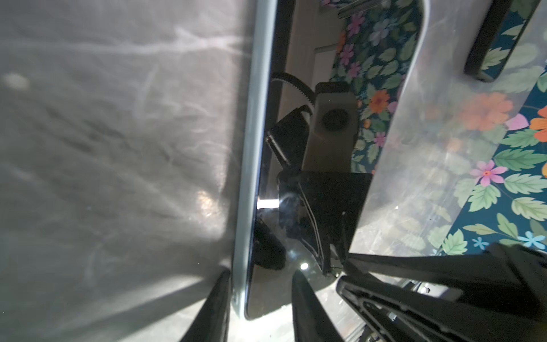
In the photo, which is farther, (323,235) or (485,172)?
(485,172)

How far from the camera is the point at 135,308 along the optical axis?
7.3 cm

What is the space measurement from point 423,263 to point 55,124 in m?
0.17

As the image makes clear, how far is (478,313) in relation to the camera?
3.36 inches

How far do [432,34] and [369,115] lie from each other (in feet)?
0.24

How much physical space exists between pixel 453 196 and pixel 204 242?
0.47 meters

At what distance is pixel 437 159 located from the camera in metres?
0.21

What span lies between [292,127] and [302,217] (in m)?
0.04

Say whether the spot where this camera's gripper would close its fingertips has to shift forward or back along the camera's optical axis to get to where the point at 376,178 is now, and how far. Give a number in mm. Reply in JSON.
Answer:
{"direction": "forward", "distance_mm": 52}

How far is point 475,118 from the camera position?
239 millimetres

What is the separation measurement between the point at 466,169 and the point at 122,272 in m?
0.48

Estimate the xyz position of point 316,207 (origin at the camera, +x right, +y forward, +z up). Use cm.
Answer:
(2.7, 9.5, -1.6)

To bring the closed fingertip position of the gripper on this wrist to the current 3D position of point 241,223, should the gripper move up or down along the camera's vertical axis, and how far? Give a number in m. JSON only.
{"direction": "up", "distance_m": 0.030}

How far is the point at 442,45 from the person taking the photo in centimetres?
12.3

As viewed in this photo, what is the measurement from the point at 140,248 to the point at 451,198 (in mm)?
488

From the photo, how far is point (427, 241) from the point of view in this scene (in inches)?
15.13

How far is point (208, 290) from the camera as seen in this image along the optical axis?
0.09 metres

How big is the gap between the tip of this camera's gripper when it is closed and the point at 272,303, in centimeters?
3.2

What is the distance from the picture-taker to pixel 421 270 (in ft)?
0.36

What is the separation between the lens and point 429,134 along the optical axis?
6.82 inches

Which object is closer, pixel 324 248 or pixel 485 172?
pixel 324 248

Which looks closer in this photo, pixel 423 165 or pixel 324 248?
pixel 324 248

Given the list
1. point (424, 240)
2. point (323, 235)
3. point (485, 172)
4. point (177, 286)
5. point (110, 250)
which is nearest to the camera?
point (110, 250)

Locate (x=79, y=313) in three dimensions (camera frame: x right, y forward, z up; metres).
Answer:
(-0.060, 0.063, -0.044)

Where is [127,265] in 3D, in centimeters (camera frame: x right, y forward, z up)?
(-4.6, 6.5, -3.0)

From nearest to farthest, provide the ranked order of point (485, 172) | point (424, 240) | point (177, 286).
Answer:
point (177, 286) < point (424, 240) < point (485, 172)

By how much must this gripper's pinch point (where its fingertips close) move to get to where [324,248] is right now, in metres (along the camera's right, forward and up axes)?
(0.036, 0.012, 0.011)
